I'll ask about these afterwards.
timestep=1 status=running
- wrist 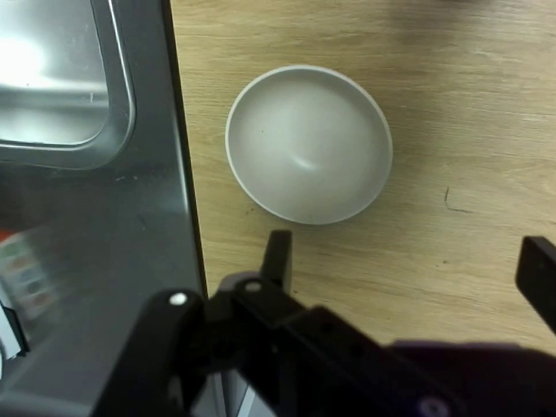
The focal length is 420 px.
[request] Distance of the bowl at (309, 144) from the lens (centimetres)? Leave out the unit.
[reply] 42.0
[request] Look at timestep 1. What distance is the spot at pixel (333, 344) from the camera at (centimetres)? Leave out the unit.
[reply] 8.6
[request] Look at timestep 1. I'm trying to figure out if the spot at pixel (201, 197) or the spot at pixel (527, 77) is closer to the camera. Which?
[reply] spot at pixel (527, 77)
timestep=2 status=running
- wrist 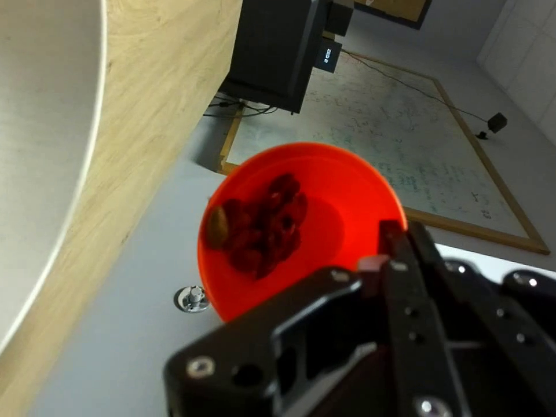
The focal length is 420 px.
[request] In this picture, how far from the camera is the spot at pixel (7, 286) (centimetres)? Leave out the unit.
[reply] 14.1
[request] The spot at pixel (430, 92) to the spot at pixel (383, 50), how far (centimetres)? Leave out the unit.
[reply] 57.6
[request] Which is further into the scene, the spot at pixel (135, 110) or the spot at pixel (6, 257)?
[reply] spot at pixel (135, 110)
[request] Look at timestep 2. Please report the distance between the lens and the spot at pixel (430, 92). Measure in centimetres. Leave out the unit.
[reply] 218.0
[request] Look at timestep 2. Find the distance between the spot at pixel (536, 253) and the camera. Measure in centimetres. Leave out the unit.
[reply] 126.9
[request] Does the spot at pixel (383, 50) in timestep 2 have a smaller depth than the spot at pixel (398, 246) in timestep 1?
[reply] no
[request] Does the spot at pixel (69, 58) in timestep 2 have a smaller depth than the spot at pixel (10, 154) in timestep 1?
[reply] yes
